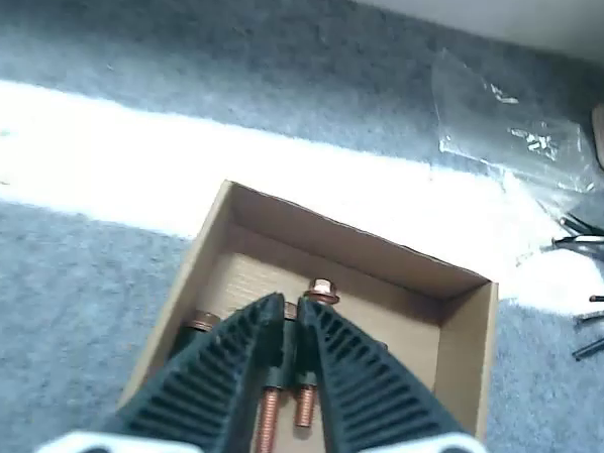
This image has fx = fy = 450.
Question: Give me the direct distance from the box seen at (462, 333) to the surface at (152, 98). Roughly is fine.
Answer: 23 centimeters

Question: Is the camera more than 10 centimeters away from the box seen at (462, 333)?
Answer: yes

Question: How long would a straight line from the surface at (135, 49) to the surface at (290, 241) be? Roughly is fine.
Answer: 17 centimeters

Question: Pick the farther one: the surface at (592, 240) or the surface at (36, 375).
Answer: the surface at (592, 240)

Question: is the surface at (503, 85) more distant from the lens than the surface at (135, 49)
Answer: yes

